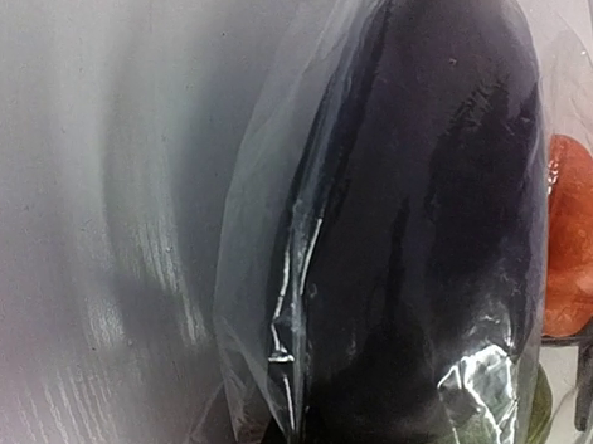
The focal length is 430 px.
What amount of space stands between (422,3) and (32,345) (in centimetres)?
13.9

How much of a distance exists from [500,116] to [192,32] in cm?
9.0

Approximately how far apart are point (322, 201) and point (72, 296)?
2.99 inches

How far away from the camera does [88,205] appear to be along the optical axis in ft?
0.357

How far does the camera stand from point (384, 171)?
0.089 meters

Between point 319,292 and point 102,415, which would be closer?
point 319,292

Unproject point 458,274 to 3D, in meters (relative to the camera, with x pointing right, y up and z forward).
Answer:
(0.036, -0.012, 0.089)

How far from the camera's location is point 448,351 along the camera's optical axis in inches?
3.43

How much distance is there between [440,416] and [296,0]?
5.29 inches

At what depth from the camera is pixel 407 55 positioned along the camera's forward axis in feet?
0.295

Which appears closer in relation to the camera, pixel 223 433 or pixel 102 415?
pixel 102 415

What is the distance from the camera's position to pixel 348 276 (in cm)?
8.8

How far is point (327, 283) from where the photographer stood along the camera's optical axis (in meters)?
0.088

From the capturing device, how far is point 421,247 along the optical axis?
0.089 m

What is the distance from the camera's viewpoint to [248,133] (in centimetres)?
13.0

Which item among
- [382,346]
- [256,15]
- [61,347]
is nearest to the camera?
[382,346]

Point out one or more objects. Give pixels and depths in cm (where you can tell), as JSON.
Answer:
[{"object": "bag", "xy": [265, 228]}, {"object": "dark purple eggplant", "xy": [434, 190], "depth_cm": 9.0}]

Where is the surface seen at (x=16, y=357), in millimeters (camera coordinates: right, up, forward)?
(-80, -40, 100)
